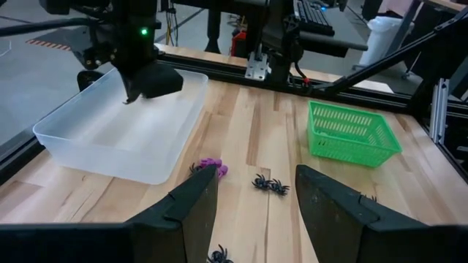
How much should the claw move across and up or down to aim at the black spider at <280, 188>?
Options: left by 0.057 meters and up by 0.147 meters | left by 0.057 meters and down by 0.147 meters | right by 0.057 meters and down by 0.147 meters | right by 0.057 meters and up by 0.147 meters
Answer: right by 0.057 meters and down by 0.147 meters
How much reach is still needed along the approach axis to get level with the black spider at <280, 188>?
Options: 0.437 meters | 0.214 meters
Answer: 0.214 meters
